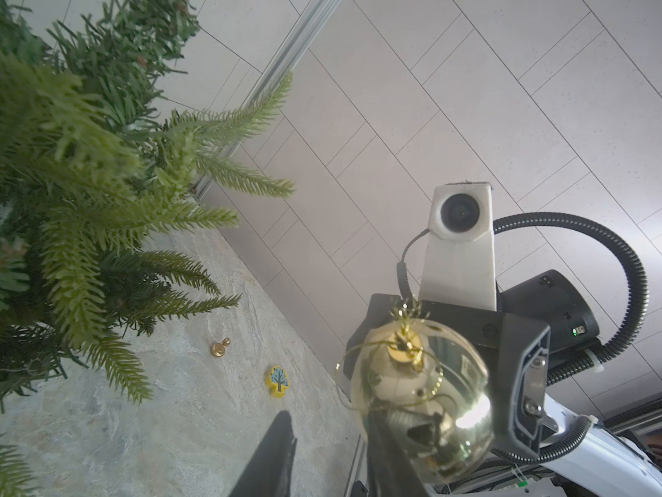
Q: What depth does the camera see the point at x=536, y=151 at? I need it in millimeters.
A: I'd estimate 547 mm.
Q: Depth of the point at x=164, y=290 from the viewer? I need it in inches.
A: 7.8 in, roughly.
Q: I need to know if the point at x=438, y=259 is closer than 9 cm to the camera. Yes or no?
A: No
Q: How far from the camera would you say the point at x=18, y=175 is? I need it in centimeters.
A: It's 12.9 cm away.
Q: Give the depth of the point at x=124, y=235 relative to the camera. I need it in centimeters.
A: Around 13.3 cm.
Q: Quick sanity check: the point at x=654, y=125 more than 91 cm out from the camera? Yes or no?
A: No
